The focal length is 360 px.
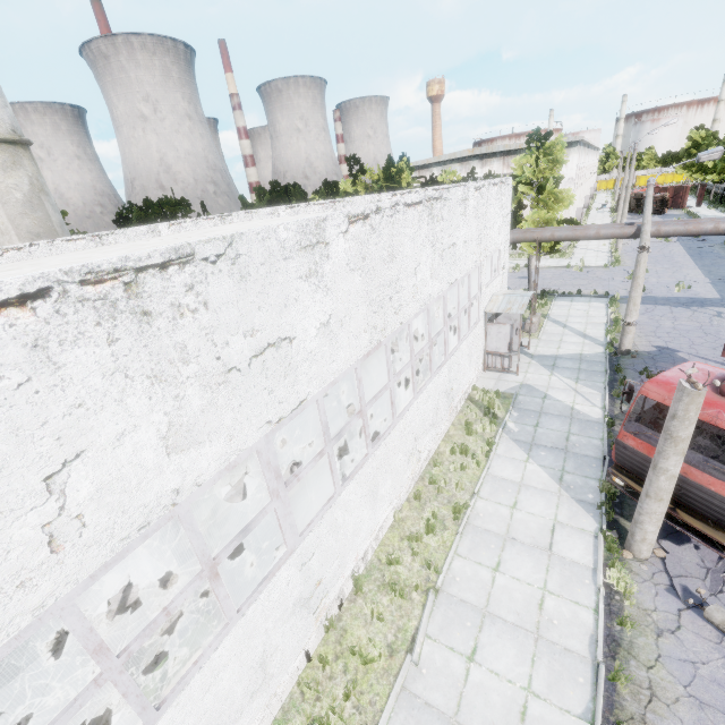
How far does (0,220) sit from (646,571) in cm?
2676

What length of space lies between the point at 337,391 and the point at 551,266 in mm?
26121

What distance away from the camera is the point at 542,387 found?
15.1 m

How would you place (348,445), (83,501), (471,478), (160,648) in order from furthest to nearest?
(348,445), (471,478), (160,648), (83,501)

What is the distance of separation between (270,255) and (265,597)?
5.38 m

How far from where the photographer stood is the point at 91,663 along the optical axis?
7.60 metres

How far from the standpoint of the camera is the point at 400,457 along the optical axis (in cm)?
989

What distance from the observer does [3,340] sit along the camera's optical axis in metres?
2.84

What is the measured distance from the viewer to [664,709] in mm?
5980

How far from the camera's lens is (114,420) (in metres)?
3.61

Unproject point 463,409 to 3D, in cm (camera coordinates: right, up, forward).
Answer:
(402, -186, 1438)

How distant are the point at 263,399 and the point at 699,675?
8.87 m

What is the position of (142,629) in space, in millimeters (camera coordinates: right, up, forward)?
(-2578, -3122, 4242)

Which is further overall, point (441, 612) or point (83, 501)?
point (441, 612)

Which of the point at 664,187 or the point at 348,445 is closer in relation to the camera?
the point at 348,445

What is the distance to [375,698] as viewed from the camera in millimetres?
6578

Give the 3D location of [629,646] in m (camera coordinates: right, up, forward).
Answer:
(5.01, -5.33, 6.81)

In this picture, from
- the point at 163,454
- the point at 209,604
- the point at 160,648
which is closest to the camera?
the point at 163,454

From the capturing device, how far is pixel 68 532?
3.39m

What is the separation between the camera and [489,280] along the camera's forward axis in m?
16.1

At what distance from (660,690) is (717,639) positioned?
5.43 feet

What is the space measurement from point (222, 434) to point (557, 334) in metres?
19.5

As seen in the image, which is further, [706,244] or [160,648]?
[706,244]
